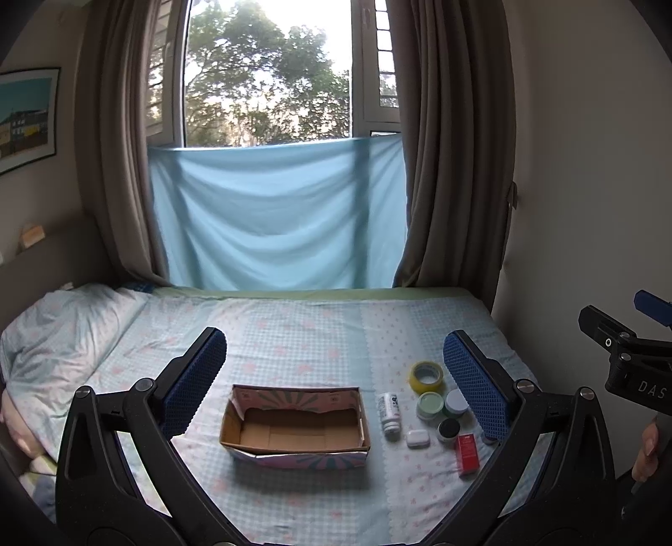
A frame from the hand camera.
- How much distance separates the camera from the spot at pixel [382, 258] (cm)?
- Its depth is about 130.0 cm.
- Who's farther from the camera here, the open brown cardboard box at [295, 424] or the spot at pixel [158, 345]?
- the spot at pixel [158, 345]
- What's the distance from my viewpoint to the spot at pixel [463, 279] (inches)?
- 44.6 in from the camera.
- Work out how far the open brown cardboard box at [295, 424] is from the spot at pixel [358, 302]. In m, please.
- My estimate is 0.562 m.
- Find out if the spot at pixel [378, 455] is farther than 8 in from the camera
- yes
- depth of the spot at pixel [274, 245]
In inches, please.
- Somewhere near 49.5 in.
